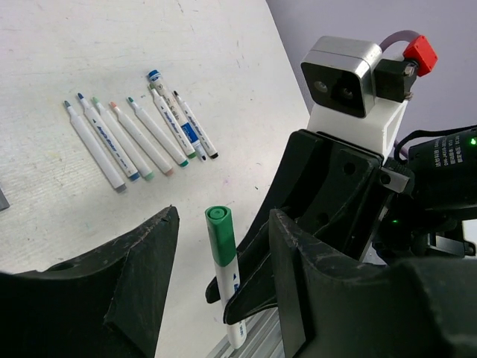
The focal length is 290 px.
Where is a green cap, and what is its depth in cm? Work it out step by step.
Pixel: (218, 215)
Edge pixels: (210, 237), (233, 234)
Size in the image = sqrt((233 - 210)**2 + (237 - 234)**2) = 23 px
Physical size ~ 1.1 cm
Depth = focal length * physical size / size in the image = 290 * 1.1 / 23 = 13.9 cm
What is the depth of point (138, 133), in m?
0.356
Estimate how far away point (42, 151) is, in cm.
28.9
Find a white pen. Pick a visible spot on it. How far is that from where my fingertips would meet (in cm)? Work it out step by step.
Where the fingertips would meet: pixel (222, 214), depth ~ 14.9 cm
White pen: pixel (78, 123), depth ~ 31.1 cm
Forward = object depth - fingertip depth = 31.1 - 14.9 = 16.2 cm
Right of the fingertips ~ -16.0 cm
Down from the fingertips ~ -7.9 cm
Total distance = sqrt(forward**2 + right**2 + down**2) = sqrt(16.2**2 + (-16.0)**2 + (-7.9)**2) = 24.1 cm
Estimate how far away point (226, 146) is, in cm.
47.3
